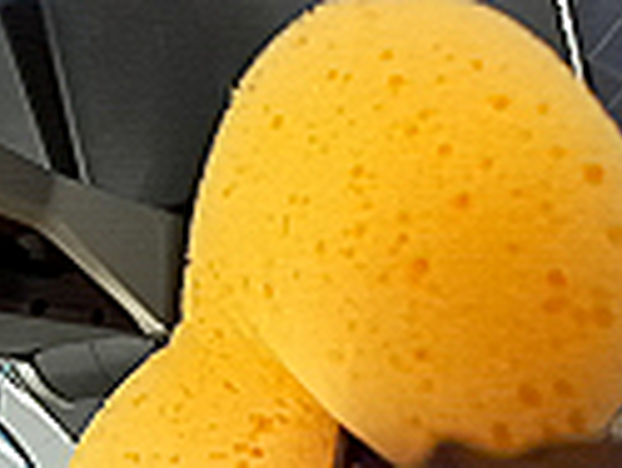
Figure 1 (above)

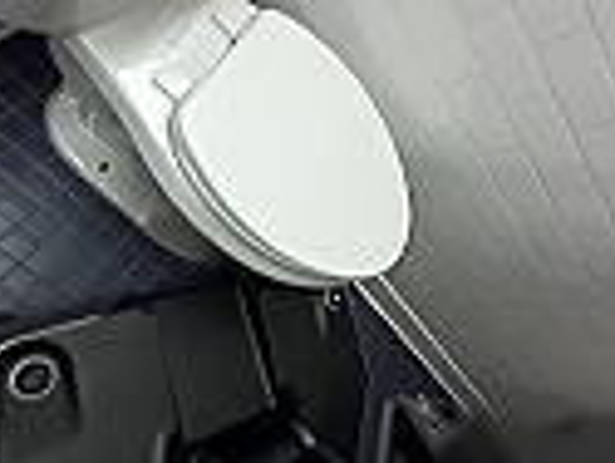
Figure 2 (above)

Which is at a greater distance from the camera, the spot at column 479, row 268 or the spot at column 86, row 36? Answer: the spot at column 479, row 268
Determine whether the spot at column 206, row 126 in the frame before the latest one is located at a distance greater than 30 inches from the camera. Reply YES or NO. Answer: NO
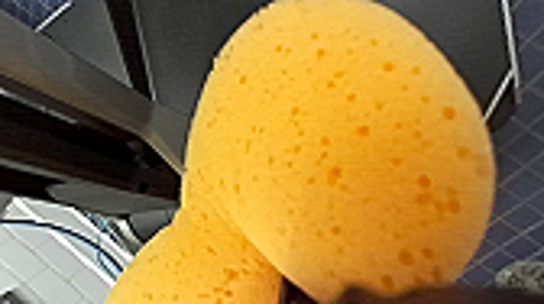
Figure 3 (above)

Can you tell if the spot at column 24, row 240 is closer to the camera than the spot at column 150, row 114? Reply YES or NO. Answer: NO
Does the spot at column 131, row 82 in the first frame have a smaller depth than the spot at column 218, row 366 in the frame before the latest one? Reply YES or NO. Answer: YES
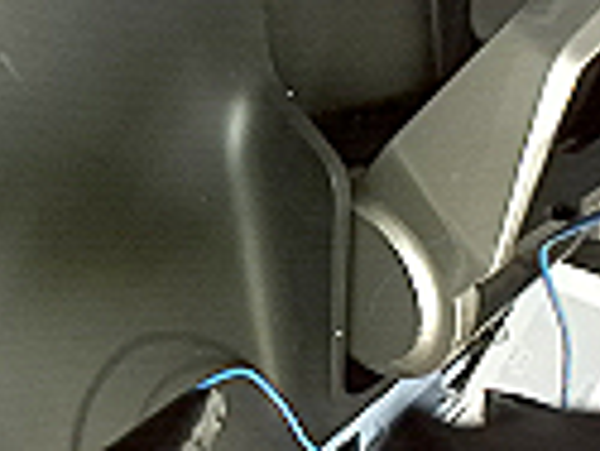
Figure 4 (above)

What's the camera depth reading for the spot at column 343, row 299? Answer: 9.4 inches
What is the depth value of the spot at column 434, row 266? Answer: 8.2 inches
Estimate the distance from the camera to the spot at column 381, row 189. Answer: 8.6 inches
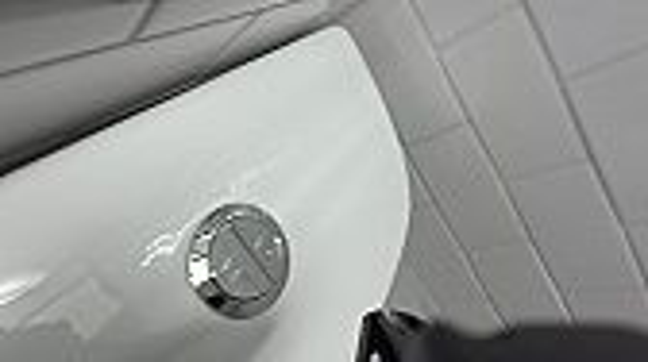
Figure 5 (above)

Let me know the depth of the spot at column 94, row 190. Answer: 5.8 inches
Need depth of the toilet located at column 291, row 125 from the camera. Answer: 9.7 inches
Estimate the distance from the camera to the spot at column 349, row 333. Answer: 8.9 inches
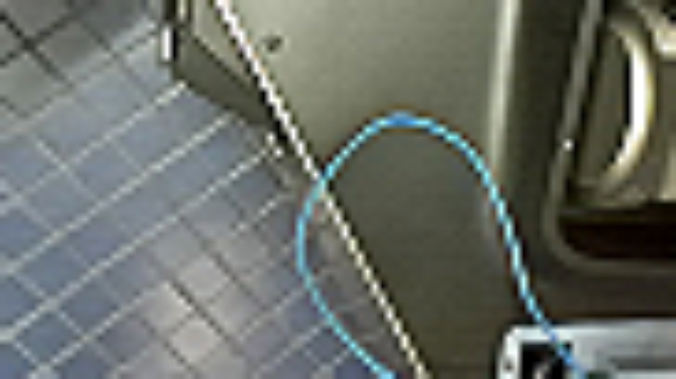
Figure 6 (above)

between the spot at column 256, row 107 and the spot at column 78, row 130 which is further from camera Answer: the spot at column 78, row 130
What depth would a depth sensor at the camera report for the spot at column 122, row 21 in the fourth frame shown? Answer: 6.6 inches
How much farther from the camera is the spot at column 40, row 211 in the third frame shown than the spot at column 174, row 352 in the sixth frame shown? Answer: 8.8 inches
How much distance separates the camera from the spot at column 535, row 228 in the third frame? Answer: 21.3 inches
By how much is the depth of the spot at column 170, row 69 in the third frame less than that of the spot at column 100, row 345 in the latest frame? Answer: 13.6 inches
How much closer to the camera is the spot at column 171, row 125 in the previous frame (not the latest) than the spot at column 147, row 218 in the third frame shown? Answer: 5.7 inches
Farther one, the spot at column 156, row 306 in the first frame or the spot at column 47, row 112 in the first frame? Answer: the spot at column 47, row 112 in the first frame
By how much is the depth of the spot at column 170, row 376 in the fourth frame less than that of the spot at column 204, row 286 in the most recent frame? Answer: 21.3 inches
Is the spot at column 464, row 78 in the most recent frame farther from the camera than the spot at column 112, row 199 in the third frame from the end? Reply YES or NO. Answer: YES
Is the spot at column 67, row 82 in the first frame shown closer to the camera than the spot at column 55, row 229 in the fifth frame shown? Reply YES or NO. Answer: NO
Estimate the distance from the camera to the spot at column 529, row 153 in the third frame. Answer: 19.7 inches
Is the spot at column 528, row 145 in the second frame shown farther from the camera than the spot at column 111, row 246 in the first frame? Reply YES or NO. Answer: YES
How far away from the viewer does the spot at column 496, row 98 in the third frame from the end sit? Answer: 6.7 inches
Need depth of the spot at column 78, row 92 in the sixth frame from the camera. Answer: 26.4 inches
